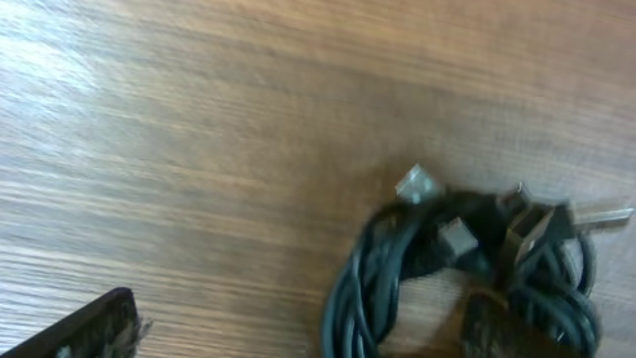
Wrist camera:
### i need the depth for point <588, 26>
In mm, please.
154 mm

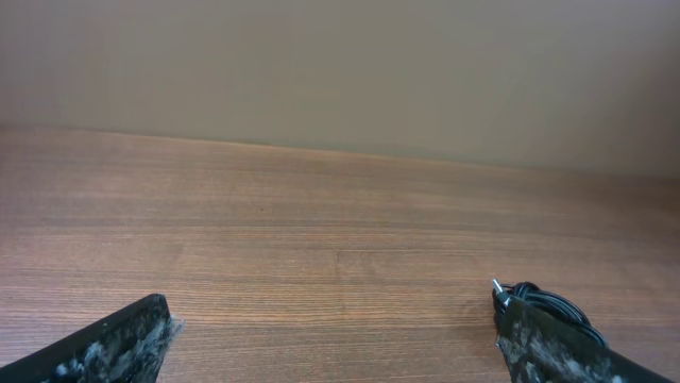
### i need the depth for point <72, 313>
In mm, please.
272 mm

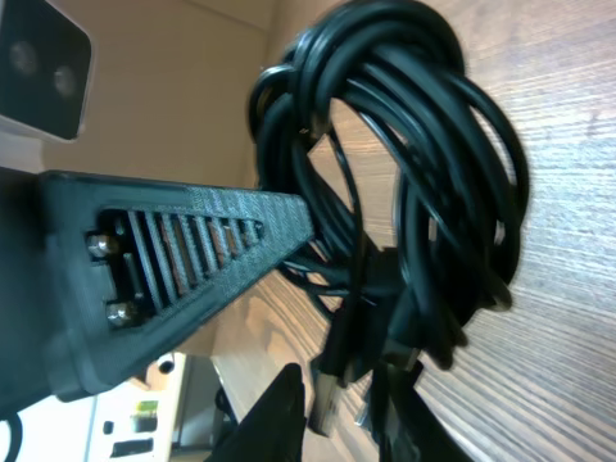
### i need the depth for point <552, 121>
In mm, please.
213 mm

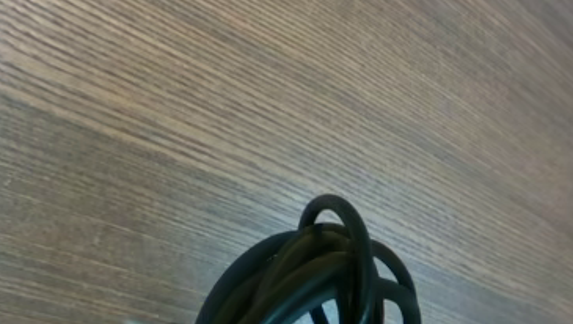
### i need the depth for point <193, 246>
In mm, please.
200 mm

